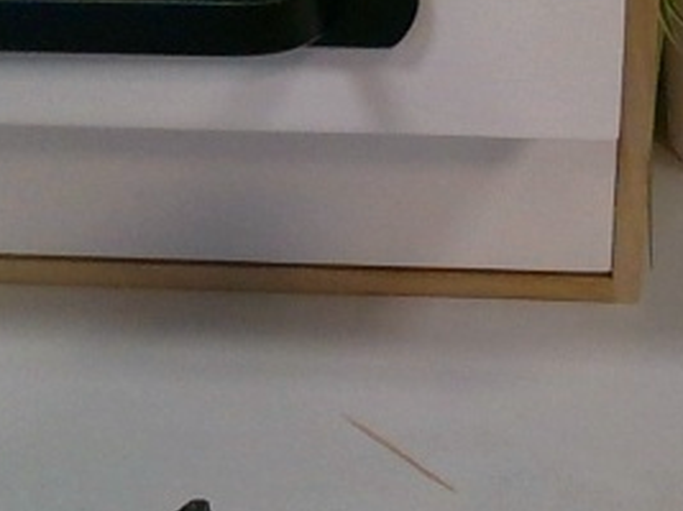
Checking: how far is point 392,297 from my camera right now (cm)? 43.3 centimeters
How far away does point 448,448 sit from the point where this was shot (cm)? 34.5 centimeters
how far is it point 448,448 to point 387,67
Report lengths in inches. 5.4 inches
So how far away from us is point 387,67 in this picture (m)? 0.274 meters
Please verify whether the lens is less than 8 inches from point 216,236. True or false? false
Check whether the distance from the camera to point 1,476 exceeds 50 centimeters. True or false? false
